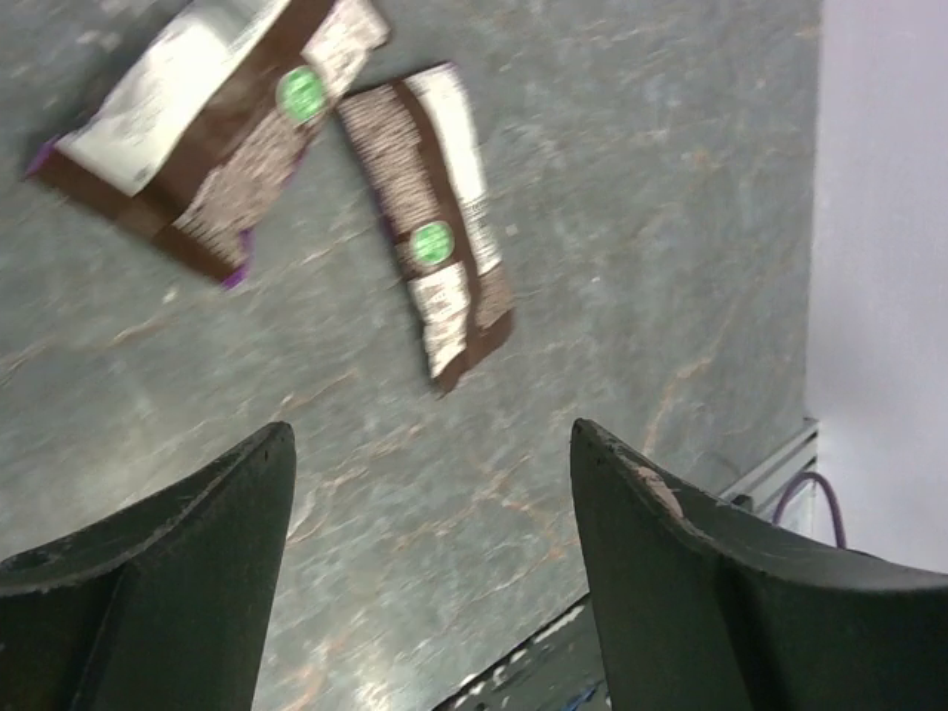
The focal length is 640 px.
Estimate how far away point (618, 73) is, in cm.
36.3
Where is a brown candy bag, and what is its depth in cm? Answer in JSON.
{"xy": [408, 117], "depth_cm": 23.9}
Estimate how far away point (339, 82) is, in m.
0.217
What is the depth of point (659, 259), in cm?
41.7
